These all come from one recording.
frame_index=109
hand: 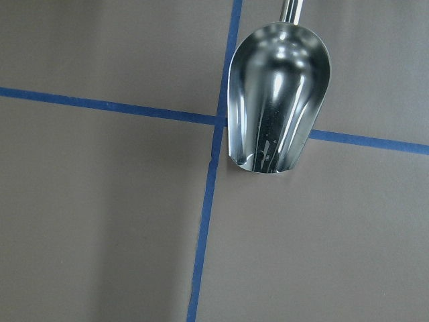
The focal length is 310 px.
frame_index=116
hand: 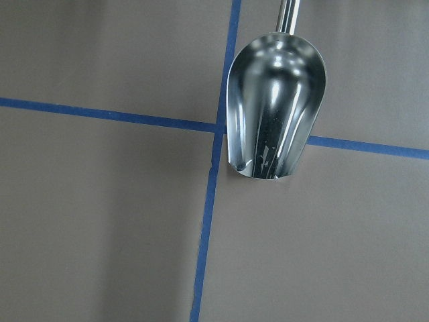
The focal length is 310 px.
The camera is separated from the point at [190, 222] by 35.2 cm.
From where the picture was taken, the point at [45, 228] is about 35.8 cm away.
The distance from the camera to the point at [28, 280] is 35.8 cm.
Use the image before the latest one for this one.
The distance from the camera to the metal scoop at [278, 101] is 31.0 cm.
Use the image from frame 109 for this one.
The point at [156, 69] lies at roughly 34.7 cm from the camera.
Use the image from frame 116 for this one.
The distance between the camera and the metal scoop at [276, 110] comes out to 31.8 cm.
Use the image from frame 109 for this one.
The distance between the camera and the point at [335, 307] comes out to 34.0 cm.
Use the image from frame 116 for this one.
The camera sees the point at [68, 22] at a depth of 36.1 cm.
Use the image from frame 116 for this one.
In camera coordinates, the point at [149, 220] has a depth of 35.4 cm.
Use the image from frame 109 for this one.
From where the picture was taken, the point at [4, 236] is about 35.1 cm away.
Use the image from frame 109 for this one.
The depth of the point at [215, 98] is 34.5 cm.
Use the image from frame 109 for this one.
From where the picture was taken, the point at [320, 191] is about 34.1 cm away.
